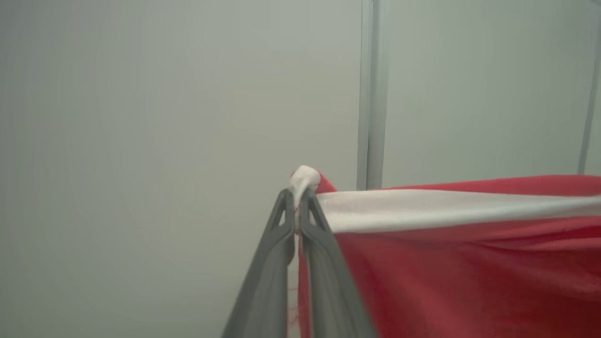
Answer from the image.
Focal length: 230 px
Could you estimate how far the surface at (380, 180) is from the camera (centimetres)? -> 54.5 cm
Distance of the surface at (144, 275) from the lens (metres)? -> 0.387 m
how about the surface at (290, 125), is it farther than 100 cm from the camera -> No
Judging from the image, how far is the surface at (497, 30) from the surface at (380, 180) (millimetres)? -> 532 mm
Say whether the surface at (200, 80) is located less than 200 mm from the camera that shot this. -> No
